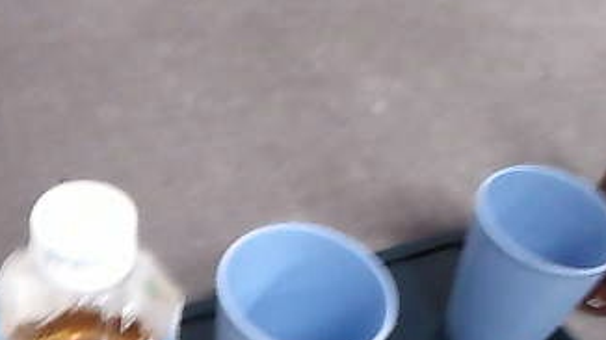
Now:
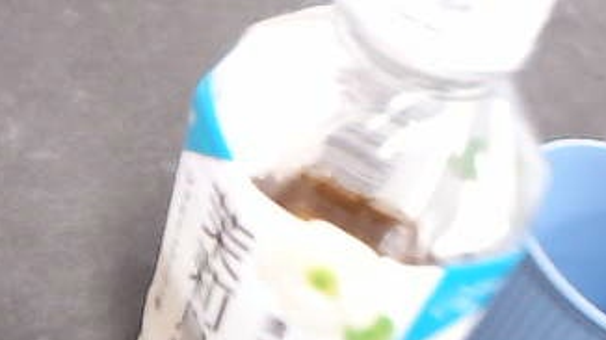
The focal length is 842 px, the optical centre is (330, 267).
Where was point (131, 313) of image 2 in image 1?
out of view
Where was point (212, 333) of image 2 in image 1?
out of view
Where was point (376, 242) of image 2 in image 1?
out of view
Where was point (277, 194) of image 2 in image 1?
out of view
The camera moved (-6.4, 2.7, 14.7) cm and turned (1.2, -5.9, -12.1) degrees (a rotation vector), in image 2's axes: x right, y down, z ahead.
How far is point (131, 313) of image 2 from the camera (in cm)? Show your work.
Match in image 1: out of view, so can't triangulate
Depth by eye ≈ 31.0 cm
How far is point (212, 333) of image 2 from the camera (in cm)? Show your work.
Match in image 1: out of view, so can't triangulate
Depth by eye ≈ 14.9 cm
